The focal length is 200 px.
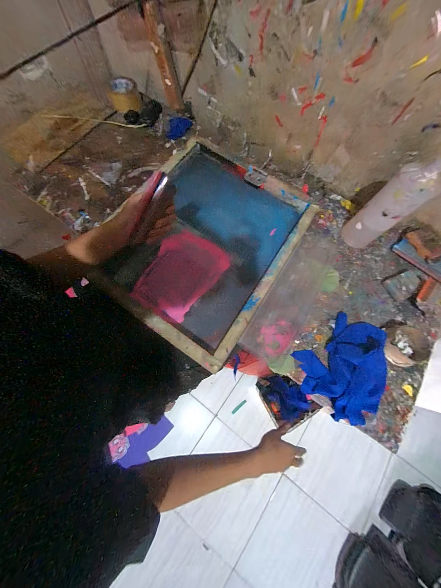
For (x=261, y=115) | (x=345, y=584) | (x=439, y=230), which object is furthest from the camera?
(x=345, y=584)

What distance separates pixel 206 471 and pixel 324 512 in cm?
95.4

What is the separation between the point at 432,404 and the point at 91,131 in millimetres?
1573

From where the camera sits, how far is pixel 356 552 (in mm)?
847

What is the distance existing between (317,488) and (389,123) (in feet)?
4.446

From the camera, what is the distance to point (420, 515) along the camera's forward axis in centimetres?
87.8

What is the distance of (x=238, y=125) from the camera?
2.175ft

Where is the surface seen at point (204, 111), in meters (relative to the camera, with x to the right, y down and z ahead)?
(-0.055, -0.634, 0.684)

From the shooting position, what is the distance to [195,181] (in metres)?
0.584

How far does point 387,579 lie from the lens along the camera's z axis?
75.2cm

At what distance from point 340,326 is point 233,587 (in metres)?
1.182

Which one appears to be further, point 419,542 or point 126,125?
point 419,542

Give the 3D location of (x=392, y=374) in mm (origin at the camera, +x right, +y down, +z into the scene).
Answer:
(404, 190, 462)

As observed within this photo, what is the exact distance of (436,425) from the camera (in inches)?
40.51

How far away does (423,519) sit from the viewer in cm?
86.5

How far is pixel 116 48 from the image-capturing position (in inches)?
24.19

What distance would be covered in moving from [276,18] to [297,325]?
0.691 metres

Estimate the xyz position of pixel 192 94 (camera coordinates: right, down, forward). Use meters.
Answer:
(-0.093, -0.672, 0.663)

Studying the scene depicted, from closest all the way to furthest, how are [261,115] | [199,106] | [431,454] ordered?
[261,115] < [199,106] < [431,454]

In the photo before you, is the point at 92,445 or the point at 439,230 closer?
the point at 92,445

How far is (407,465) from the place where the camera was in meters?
0.942

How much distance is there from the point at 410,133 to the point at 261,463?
2.646ft

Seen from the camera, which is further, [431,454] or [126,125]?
[431,454]
